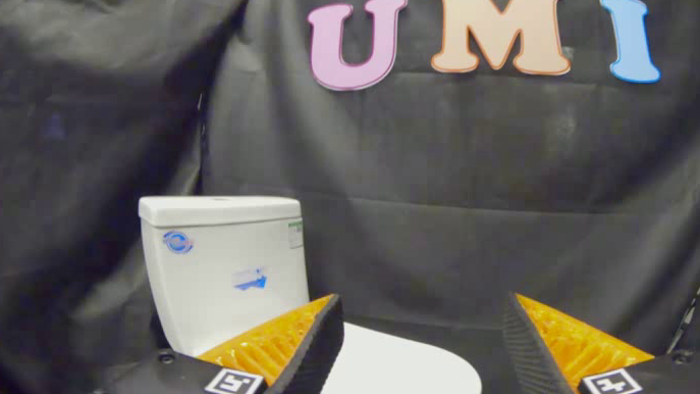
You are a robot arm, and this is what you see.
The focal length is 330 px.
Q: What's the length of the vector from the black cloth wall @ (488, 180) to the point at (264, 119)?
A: Estimated: 0.709 m.
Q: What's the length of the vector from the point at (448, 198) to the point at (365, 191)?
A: Estimated: 0.233 m.
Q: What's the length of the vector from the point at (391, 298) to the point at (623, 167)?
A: Estimated: 0.786 m.
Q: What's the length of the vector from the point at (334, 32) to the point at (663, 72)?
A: Estimated: 1.009 m.
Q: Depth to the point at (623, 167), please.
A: Approximately 0.675 m.
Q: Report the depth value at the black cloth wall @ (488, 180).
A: Depth: 0.815 m.
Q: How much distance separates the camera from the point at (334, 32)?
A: It's about 0.910 m away.
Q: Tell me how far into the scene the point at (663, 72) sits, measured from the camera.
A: About 0.559 m from the camera.
